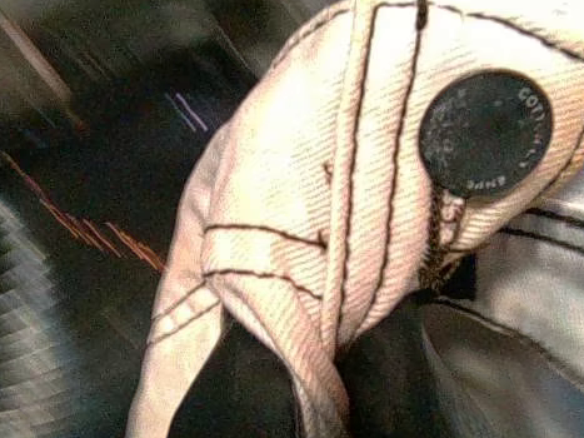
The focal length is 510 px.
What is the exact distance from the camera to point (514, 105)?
65mm

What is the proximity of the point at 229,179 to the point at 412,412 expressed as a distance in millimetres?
39

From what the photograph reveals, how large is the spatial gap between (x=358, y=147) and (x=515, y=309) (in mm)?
51

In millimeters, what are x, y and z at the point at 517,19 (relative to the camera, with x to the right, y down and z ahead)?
(29, -25, 67)

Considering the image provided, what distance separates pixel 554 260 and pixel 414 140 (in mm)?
39

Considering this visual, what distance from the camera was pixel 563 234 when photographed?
0.274 ft

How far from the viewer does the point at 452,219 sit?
0.230ft

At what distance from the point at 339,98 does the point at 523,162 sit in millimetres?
25

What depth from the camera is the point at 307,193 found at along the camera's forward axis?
0.224 feet

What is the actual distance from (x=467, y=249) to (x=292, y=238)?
0.026 m

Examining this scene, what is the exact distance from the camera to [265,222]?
0.069 meters

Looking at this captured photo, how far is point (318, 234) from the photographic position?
0.221ft

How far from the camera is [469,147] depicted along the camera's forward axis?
67 mm

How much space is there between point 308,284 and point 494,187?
0.028 m

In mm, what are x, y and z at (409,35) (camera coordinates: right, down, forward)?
(15, -23, 67)

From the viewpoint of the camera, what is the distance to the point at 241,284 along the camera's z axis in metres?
0.067

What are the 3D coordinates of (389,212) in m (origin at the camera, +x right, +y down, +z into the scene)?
(0.013, -0.001, 0.067)

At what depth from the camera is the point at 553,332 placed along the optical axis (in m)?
0.091
